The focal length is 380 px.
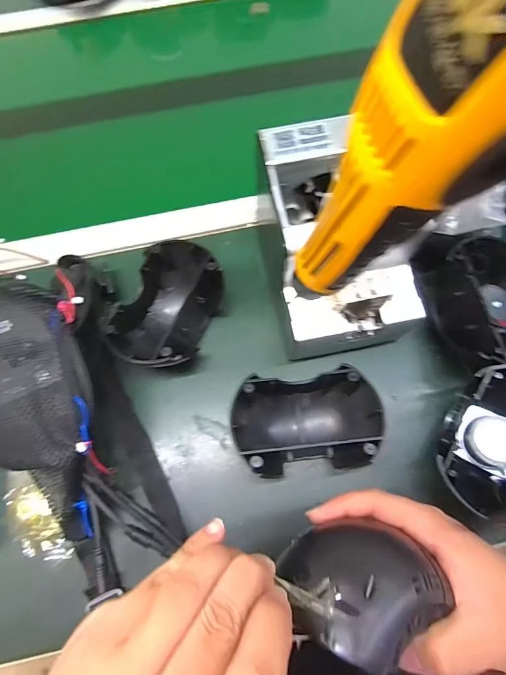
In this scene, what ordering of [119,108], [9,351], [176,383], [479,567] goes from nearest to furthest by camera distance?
1. [479,567]
2. [9,351]
3. [176,383]
4. [119,108]

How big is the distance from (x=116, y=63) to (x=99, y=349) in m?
0.632

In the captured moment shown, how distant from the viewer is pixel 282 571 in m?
0.254

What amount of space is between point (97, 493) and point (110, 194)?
751mm

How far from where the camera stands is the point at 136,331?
1.359 feet

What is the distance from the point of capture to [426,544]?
0.800 feet

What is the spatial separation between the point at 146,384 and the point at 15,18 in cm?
66.1

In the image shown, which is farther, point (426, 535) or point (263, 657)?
point (426, 535)

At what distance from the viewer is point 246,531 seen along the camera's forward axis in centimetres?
36.2

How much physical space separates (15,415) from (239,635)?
0.245 m

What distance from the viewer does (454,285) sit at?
38.2cm

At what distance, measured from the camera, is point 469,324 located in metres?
0.372

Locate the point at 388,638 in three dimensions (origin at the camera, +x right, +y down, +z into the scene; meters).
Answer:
(0.069, 0.154, 0.194)

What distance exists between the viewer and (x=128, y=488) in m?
0.380

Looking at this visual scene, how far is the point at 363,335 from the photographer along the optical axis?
0.369m

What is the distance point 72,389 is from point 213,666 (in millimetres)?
227

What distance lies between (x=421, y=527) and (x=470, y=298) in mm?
228

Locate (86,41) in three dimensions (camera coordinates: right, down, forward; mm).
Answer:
(-295, -525, 671)

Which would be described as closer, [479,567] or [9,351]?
[479,567]

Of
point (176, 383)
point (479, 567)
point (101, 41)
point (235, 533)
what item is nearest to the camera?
point (479, 567)

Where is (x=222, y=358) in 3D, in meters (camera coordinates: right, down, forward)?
(-0.034, 0.024, 0.422)

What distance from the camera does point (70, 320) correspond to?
13.41 inches

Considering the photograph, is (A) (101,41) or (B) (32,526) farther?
(A) (101,41)
